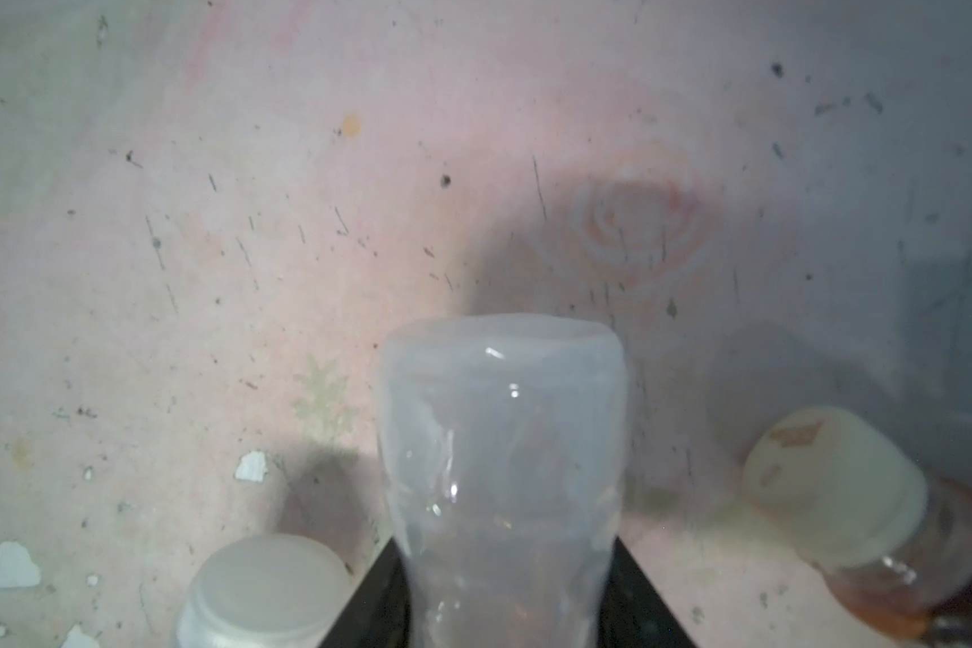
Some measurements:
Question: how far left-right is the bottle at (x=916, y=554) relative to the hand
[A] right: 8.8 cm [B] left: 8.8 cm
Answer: A

